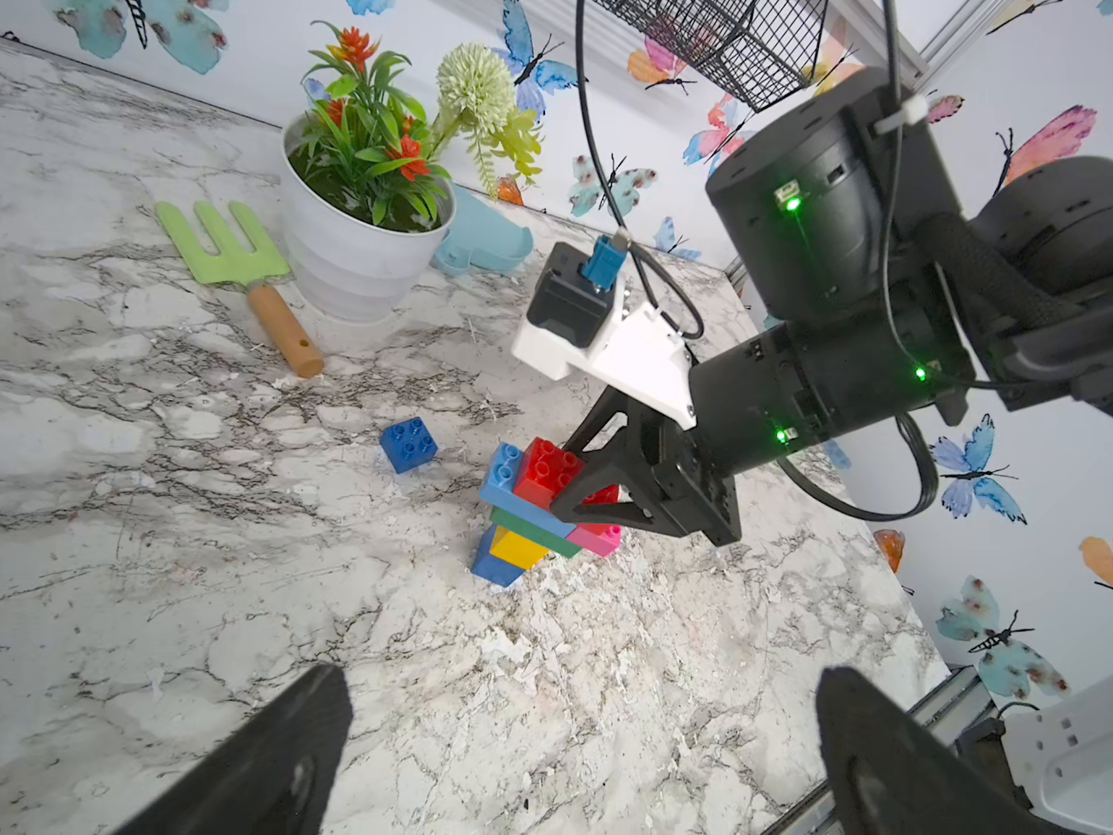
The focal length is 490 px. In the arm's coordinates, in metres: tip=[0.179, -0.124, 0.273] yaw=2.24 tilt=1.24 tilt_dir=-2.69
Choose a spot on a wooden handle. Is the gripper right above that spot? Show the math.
Wooden handle: at (285, 330)
Where the gripper would land: (331, 796)
Gap right in the image: about -0.119 m
Gap up in the image: about 0.265 m
Image right, in the arm's axes = (cos(yaw), sin(yaw)) = (cos(2.24), sin(2.24)) = (-0.620, 0.784)
Image up, in the arm's axes = (-sin(yaw), cos(yaw)) = (-0.784, -0.620)
Move = gap right * image right + gap up * image up = -0.119 * (-0.620, 0.784) + 0.265 * (-0.784, -0.620) = (-0.134, -0.258) m
Goal = tip + move = (0.179, -0.124) + (-0.134, -0.258) = (0.045, -0.382) m
Length of the move = sqrt((-0.134)^2 + (-0.258)^2) = 0.291 m
Lined up (within 0.02 m)? 0.291 >= 0.02, so no
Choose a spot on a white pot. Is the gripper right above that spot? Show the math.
White pot: at (357, 264)
Where the gripper would land: (331, 796)
Gap right in the image: about -0.088 m (measured in the arm's xy plane; from this camera angle, the point appears right of the landing spot)
Gap up in the image: about 0.300 m
Image right, in the arm's axes = (cos(yaw), sin(yaw)) = (cos(2.24), sin(2.24)) = (-0.620, 0.784)
Image up, in the arm's axes = (-sin(yaw), cos(yaw)) = (-0.784, -0.620)
Move = gap right * image right + gap up * image up = -0.088 * (-0.620, 0.784) + 0.300 * (-0.784, -0.620) = (-0.181, -0.255) m
Goal = tip + move = (0.179, -0.124) + (-0.181, -0.255) = (-0.002, -0.379) m
Length of the move = sqrt((-0.181)^2 + (-0.255)^2) = 0.313 m
Lined up (within 0.02 m)? 0.313 >= 0.02, so no
